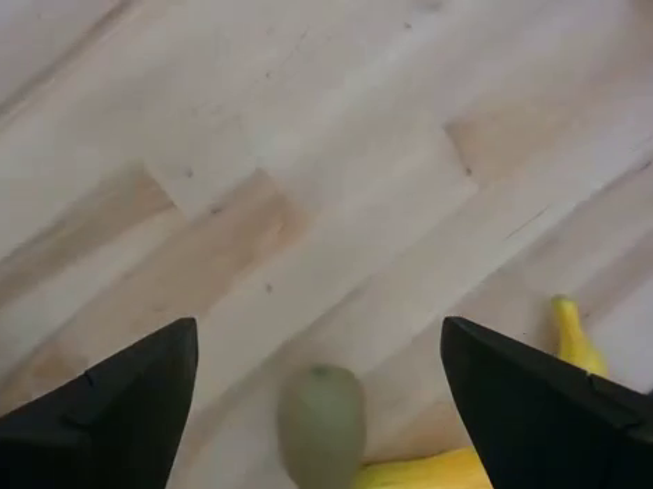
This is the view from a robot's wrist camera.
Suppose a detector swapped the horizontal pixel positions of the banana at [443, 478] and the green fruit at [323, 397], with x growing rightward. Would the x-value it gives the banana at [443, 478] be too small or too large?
too small

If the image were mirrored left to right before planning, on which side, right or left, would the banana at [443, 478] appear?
left

